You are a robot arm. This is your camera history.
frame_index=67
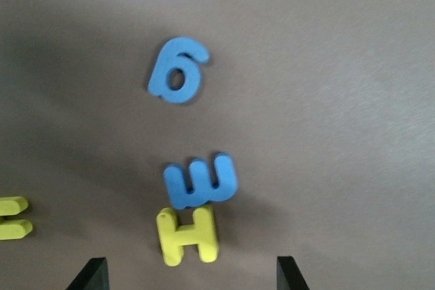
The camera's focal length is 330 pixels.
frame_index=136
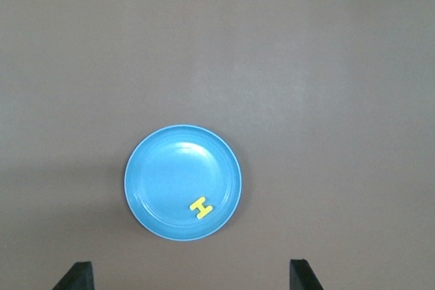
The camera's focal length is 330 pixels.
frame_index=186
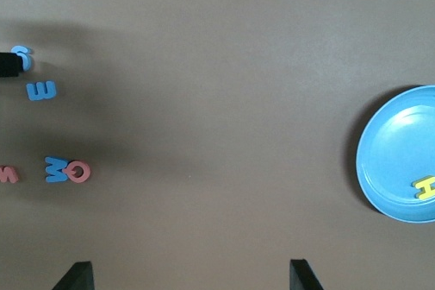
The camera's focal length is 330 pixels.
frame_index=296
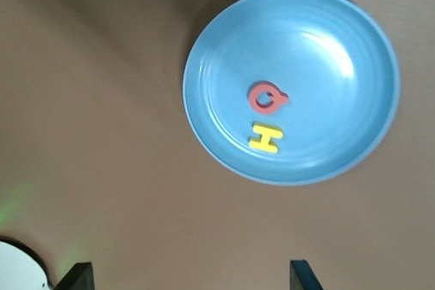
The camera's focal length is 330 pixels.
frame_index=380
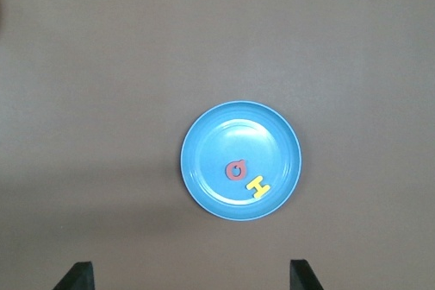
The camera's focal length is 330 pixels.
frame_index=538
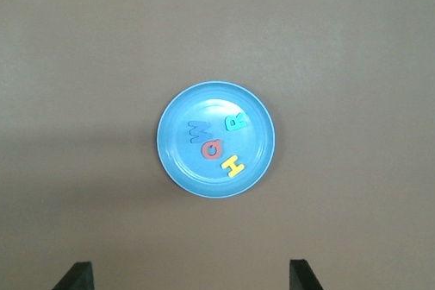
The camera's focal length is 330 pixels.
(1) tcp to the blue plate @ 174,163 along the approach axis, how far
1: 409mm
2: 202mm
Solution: 1
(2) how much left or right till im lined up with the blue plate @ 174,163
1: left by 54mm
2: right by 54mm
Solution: 1
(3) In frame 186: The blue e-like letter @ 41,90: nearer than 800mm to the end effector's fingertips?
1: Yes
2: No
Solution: 1
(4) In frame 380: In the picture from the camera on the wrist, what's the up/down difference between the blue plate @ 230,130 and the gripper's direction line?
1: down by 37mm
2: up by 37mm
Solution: 2
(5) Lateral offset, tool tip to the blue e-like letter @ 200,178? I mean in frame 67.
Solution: Right by 3mm
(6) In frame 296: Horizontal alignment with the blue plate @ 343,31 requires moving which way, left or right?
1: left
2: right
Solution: 2
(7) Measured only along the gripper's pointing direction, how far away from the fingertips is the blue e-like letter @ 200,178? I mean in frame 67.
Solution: 18mm
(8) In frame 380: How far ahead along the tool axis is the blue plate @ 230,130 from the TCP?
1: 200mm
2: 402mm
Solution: 2
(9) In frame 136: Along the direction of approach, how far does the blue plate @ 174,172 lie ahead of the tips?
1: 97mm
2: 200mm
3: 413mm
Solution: 3
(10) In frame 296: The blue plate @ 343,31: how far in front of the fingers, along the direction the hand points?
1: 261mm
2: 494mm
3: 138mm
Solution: 3
